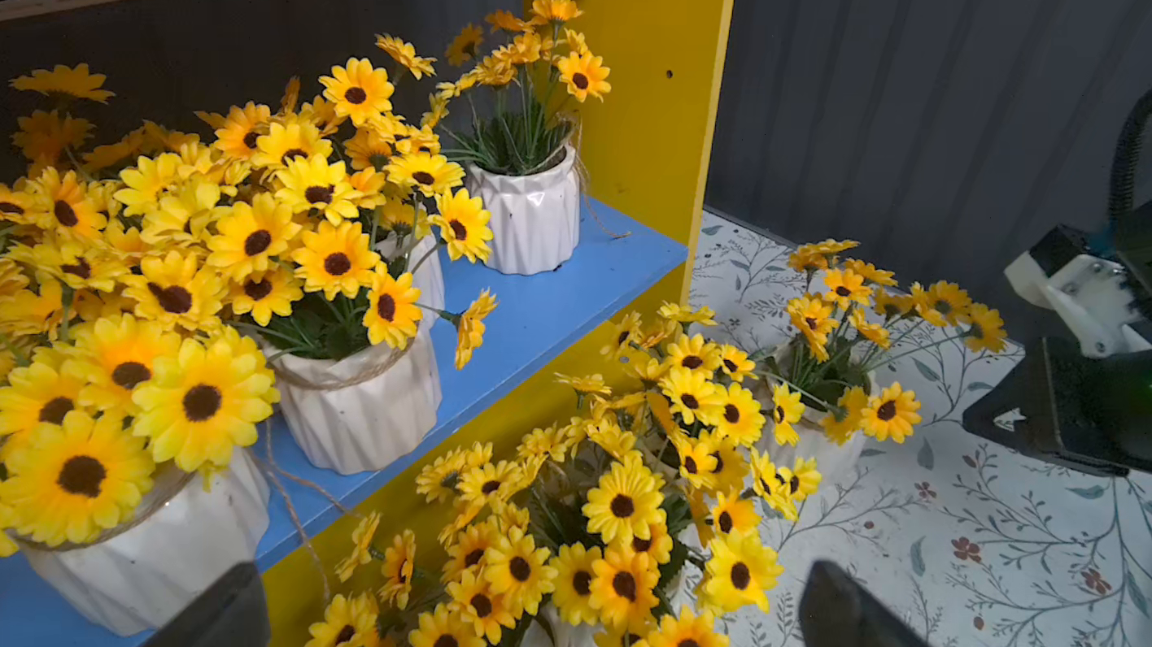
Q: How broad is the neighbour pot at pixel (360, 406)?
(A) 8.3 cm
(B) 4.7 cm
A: (A) 8.3 cm
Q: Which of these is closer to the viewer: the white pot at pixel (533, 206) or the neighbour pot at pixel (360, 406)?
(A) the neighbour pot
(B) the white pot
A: (A) the neighbour pot
